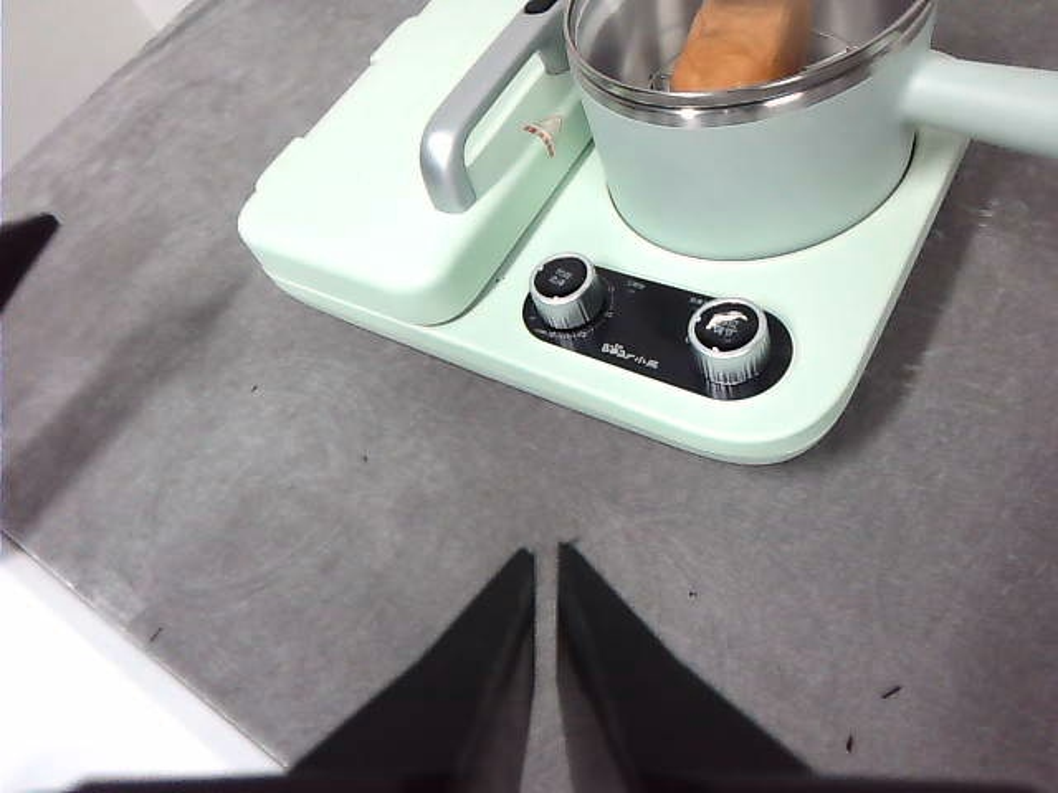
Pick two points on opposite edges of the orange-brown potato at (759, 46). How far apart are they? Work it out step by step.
Real span ≈ 5.3 cm
Endpoints: (683, 46), (805, 46)
Span in the image = 805 - 683 = 122 px
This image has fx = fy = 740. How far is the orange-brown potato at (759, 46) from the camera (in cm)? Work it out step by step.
Distance = focal length · real span / span in the image = 740 · 5.3 / 122 = 32.1 cm
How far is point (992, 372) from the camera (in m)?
0.35
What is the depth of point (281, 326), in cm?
51.0
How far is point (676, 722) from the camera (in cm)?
7.3
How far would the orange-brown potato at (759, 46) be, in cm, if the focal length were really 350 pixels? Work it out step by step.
Distance = focal length · real span / span in the image = 350 · 5.3 / 122 = 15.2 cm
